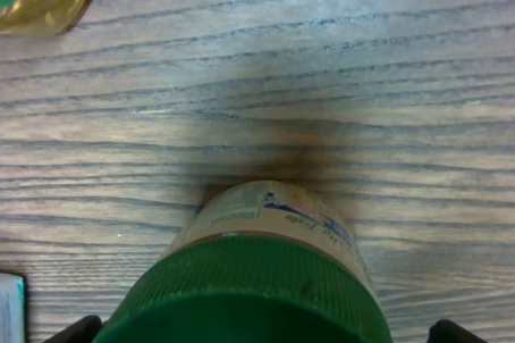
**If you trim the photo inward from its right edge, which gets cut off first, the green-lidded jar seen at <247, 328> or the bottle seen at <30, 17>?**
the green-lidded jar

**Which way does the bottle seen at <30, 17> slide in the picture if it's pulled toward the tan printed label seen at <272, 208>, right or left?**
right

**Pulled directly away from the camera, would the tan printed label seen at <272, 208> lead the way ahead of the green-lidded jar seen at <247, 328>?**
yes

